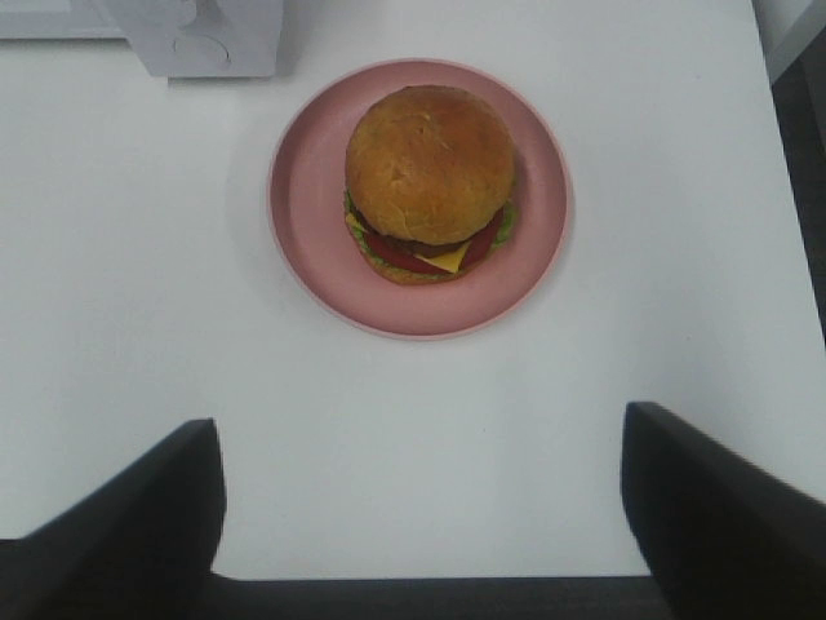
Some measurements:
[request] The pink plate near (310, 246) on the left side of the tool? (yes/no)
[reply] Yes.
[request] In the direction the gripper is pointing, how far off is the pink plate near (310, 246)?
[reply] 0.331 metres.
